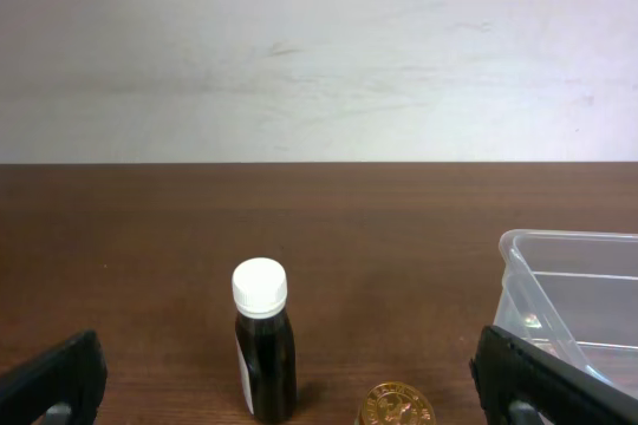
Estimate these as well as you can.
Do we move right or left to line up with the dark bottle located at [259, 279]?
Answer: For the dark bottle located at [259, 279], it's left.
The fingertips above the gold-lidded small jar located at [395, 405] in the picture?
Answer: Yes.
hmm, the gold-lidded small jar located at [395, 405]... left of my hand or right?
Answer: Looks like right.
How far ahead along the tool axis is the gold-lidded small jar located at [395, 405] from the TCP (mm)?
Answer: 68 mm ahead.
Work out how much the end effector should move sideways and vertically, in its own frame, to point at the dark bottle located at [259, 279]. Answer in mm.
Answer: It's 18 mm left and 51 mm down.
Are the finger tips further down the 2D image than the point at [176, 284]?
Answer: Yes.
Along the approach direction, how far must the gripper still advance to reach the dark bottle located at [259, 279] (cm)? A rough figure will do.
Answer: Around 10 cm forward.
